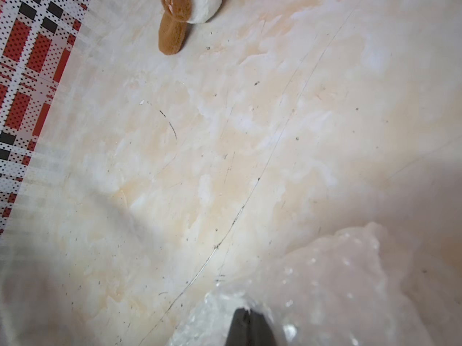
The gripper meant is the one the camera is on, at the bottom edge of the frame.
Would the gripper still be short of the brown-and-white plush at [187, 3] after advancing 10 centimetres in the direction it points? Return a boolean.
true
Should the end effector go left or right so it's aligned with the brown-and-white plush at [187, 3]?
It's left for the brown-and-white plush at [187, 3].
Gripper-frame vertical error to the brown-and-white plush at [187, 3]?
Go 12.8 centimetres up.
